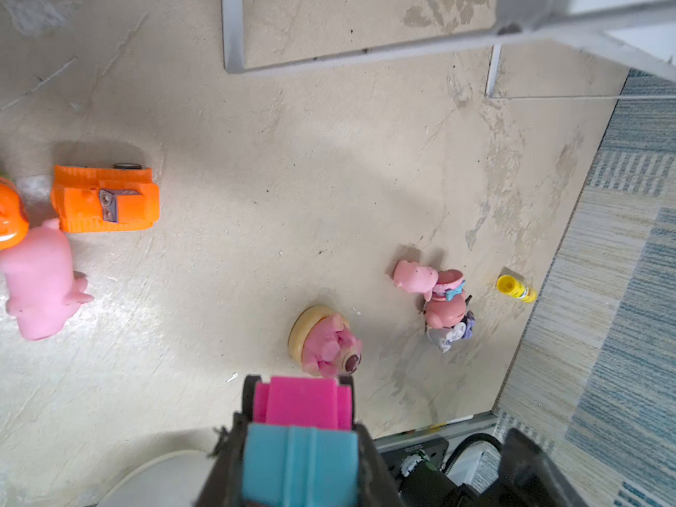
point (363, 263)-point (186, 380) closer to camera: Point (186, 380)
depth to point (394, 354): 399 mm
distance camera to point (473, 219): 428 mm
